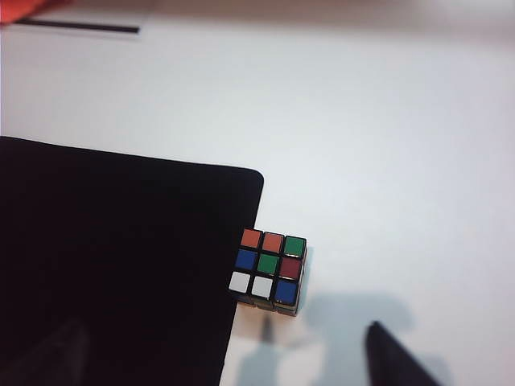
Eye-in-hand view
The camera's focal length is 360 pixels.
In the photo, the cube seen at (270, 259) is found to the right of the gripper.
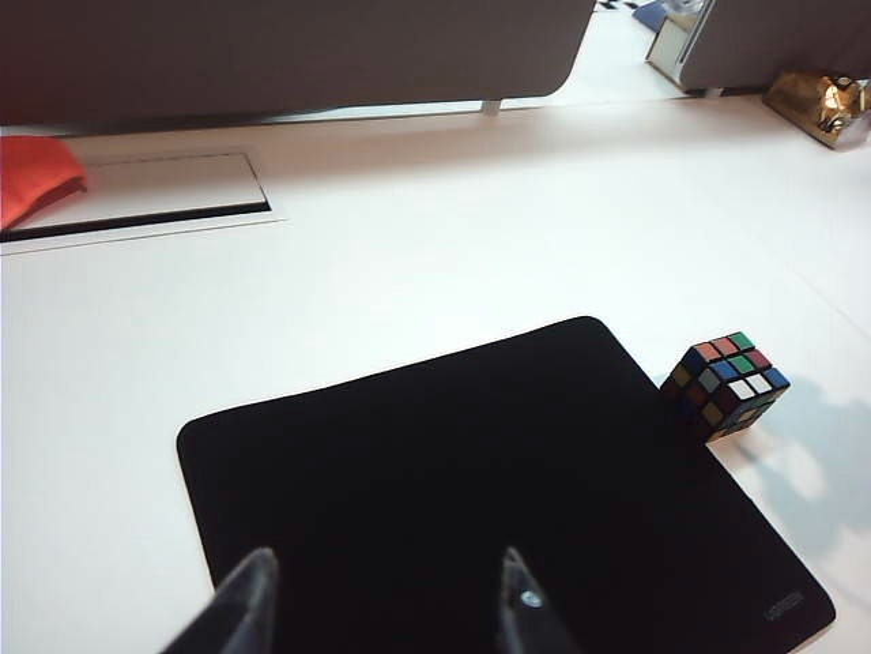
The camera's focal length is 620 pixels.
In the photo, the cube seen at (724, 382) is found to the right of the gripper.
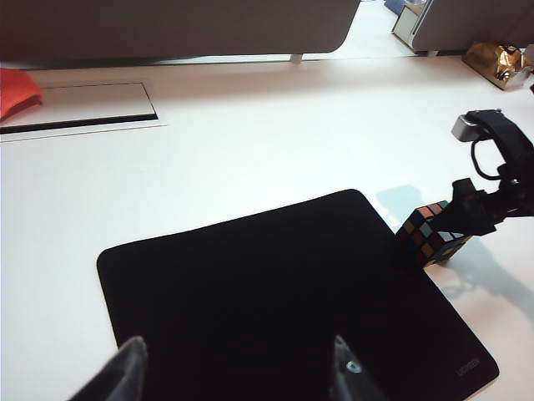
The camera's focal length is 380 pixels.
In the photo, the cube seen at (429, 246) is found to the right of the gripper.
